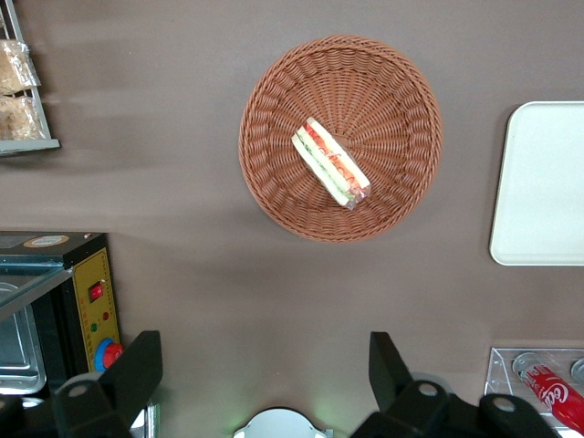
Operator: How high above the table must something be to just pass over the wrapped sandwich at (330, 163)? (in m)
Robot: Its top is 0.124 meters up.
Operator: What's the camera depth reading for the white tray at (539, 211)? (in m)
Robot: Roughly 0.583 meters.
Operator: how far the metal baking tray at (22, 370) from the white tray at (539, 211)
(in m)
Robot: About 0.894 meters.
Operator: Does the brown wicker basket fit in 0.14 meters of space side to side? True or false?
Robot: False.
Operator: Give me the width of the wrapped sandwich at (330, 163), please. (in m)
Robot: I'd say 0.052 meters.
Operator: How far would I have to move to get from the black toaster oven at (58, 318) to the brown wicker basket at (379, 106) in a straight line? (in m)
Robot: About 0.571 meters.
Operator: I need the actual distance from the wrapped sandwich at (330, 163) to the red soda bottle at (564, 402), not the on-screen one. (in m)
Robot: ~0.522 meters
